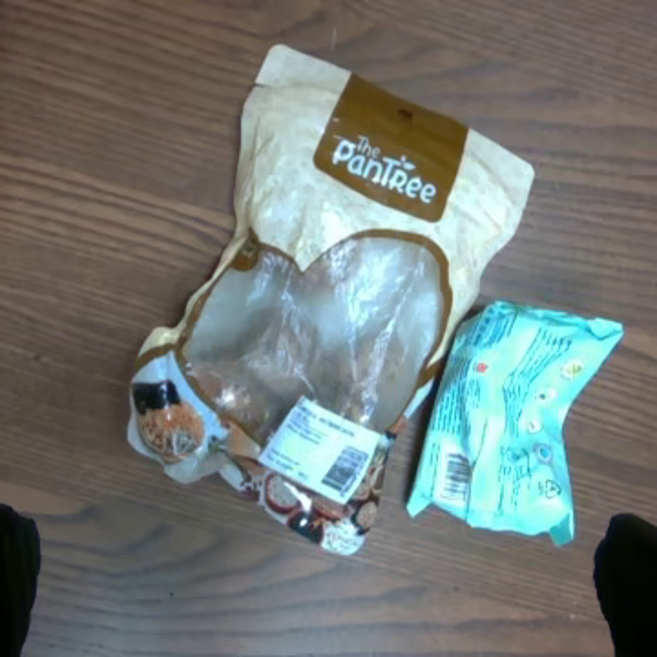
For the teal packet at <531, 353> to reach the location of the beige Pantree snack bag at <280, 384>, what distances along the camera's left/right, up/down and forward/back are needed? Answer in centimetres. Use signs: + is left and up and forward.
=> [12.1, -1.4, -1.0]
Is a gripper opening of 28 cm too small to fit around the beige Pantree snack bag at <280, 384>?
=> no
